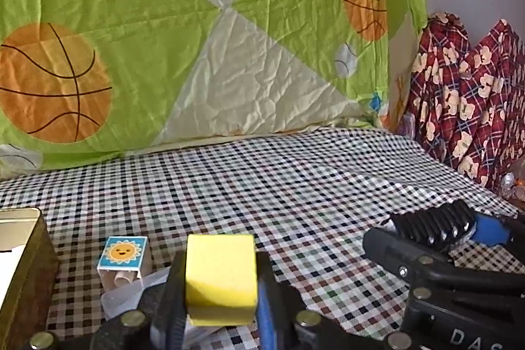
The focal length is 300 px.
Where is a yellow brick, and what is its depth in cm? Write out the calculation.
Position in the image: (219, 262)
Endpoints: (185, 280), (256, 280)
Size in the image = 256 − 185 = 71 px
Real size ≈ 2.4 cm
Distance = focal length × real size / size in the image = 300 × 2.4 / 71 = 10.1 cm
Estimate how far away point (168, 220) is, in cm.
29.6
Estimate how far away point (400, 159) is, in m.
0.44
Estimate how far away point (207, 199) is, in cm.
33.3
